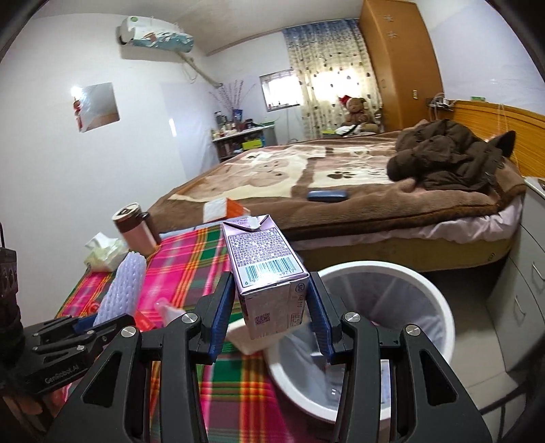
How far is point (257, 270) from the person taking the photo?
10.5 cm

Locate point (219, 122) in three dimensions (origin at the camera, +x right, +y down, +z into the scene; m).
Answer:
(-0.641, -1.411, 2.562)

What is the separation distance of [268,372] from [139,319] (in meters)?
0.23

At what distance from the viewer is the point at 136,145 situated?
4.721 ft

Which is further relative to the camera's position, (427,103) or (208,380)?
(427,103)

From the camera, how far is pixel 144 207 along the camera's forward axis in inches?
61.30

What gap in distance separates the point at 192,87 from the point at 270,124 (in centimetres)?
113.8

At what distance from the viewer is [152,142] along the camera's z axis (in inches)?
63.11

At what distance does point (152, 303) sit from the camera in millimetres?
329

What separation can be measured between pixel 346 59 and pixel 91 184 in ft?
9.43

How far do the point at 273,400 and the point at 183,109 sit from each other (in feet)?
8.20

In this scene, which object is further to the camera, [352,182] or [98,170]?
[98,170]

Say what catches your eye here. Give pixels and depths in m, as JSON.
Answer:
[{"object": "purple carton", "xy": [268, 272], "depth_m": 0.103}]

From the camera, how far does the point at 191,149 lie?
2115 mm

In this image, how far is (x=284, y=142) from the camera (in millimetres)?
2632

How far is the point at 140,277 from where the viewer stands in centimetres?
17.9

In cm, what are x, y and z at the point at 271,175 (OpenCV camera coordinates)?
(2.3, -26.5, 107.1)

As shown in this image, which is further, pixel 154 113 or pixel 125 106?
pixel 154 113
